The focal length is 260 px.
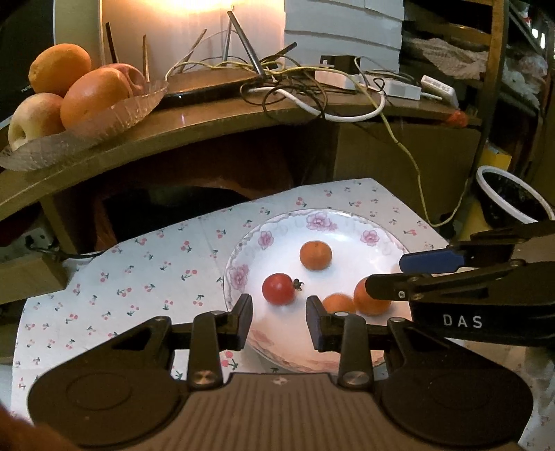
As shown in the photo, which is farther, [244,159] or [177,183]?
[244,159]

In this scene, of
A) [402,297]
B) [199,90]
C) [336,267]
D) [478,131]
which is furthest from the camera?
[478,131]

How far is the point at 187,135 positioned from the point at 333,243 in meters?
0.20

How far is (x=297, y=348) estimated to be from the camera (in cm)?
19.7

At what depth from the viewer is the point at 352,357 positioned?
7.0 cm

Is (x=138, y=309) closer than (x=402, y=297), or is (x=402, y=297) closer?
(x=402, y=297)

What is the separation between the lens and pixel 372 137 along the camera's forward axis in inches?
14.01

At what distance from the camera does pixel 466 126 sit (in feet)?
1.40

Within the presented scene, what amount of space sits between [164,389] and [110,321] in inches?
8.87

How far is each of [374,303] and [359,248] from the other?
79 millimetres

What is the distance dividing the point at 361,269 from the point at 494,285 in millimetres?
176

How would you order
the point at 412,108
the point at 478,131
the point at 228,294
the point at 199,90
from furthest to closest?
the point at 478,131 → the point at 412,108 → the point at 199,90 → the point at 228,294

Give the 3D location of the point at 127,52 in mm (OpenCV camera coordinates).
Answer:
(-347, -428, 394)

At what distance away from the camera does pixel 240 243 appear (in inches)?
9.77

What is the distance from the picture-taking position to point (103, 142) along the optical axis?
0.705ft

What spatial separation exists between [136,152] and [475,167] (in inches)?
28.73

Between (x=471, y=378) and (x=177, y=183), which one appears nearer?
(x=471, y=378)

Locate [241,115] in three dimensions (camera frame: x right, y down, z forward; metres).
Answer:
(-0.042, -0.138, 0.260)

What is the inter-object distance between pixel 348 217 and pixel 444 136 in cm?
33.6

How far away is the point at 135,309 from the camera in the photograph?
22.8 centimetres

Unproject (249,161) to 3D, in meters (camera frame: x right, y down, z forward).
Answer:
(-0.048, -0.125, 0.394)

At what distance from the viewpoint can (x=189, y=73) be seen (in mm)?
391

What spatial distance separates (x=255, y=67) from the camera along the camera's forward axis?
0.38 m
